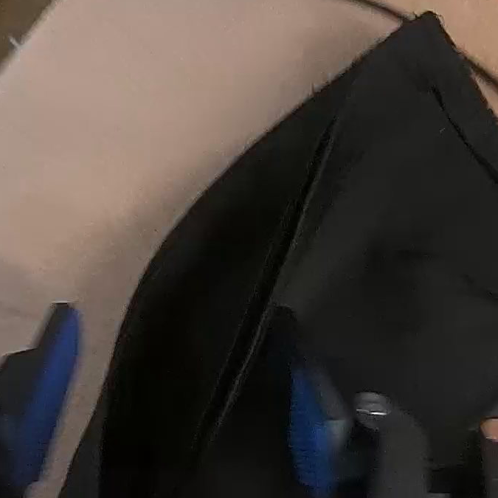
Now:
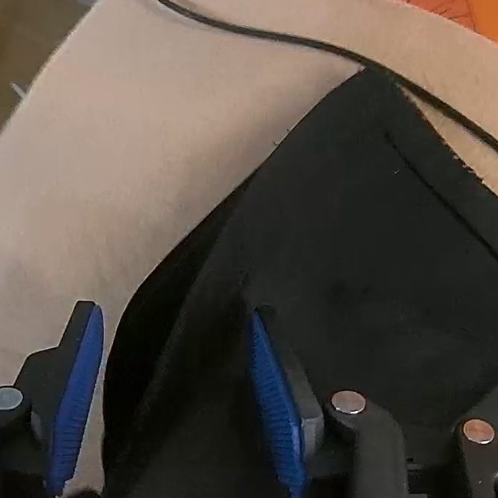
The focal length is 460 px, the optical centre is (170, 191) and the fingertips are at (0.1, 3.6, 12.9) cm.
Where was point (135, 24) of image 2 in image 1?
out of view
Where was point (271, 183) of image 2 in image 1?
[313, 126]
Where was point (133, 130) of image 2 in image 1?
[154, 71]
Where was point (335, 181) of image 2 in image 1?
[378, 135]
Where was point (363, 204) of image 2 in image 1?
[407, 162]
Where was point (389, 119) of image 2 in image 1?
[436, 76]
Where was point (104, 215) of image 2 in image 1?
[115, 160]
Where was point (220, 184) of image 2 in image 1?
[253, 124]
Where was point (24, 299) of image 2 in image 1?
[9, 268]
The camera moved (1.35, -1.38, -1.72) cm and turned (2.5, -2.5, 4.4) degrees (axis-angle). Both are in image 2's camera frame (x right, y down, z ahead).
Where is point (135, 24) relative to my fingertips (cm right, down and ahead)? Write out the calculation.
Same point in image 1: out of view, so can't triangulate
Depth ≈ 20.9 cm
Right of the camera ≈ -1.7 cm
Down from the camera ≈ -8.0 cm
Offset = (right, down, depth) - fingertips = (-1.7, -8.0, 20.9) - (0.1, 3.6, 12.9) = (-1.8, -11.6, 8.0) cm
Is that point where the fingertips would close? no
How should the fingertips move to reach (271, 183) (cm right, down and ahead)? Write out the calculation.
Same point in image 1: (313, 126)
Lens distortion: small
With the camera's turn undone = (313, 126) rotated by (-2.5, 2.5, -4.4) degrees = (330, 134)
Parallax in x = 330 - 271 = 59 px
Pixels from centre = 330 - 170 = 160 px
Depth = (focal length × move right - pixels from centre × move ahead) / parallax = (460 × 1.35 - 160 × (-1.72)) / 59 = (621 - (-275.2)) / 59 = 896.2 / 59 = 15.2 cm
Right of the camera = (x - centre x) × depth / focal length = (271 - 170) × 15.2 / 460 = 3.3 cm
Down from the camera = (y - centre y) × depth / focal length = (183 - 191) × 15.2 / 460 = -0.3 cm
Offset = (right, down, depth) - fingertips = (3.3, -0.3, 15.2) - (0.1, 3.6, 12.9) = (3.2, -3.9, 2.3) cm
Is that point where the fingertips would close? no
